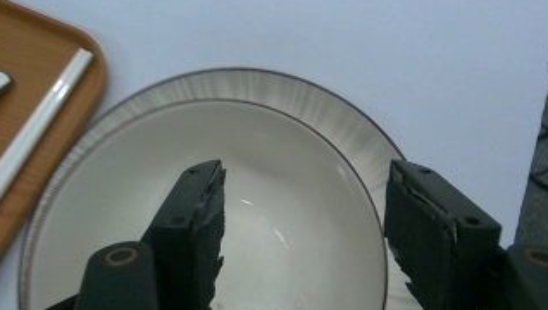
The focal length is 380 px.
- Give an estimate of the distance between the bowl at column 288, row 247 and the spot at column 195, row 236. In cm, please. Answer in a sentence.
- As the crow flies, the bowl at column 288, row 247 to the spot at column 195, row 236 is 12.1 cm.
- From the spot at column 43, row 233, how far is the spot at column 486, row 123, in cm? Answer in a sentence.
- In the real scene, the spot at column 43, row 233 and the spot at column 486, row 123 are separated by 23.0 cm, point to point.
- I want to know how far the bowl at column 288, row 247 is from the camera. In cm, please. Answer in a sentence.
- Looking through the camera, the bowl at column 288, row 247 is about 18.7 cm away.
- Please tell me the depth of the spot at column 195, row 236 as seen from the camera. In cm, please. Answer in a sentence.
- The distance from the camera to the spot at column 195, row 236 is 7.1 cm.
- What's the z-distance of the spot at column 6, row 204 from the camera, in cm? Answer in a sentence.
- The z-distance from the camera to the spot at column 6, row 204 is 19.1 cm.
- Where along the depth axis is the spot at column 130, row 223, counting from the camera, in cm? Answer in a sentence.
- The camera sees the spot at column 130, row 223 at a depth of 15.4 cm.
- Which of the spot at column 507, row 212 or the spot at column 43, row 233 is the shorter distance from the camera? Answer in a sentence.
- Between the spot at column 507, row 212 and the spot at column 43, row 233, the one more in the foreground is the spot at column 43, row 233.
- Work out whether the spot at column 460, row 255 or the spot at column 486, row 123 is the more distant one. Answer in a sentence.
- Checking the spot at column 460, row 255 against the spot at column 486, row 123, the farther from the camera turns out to be the spot at column 486, row 123.
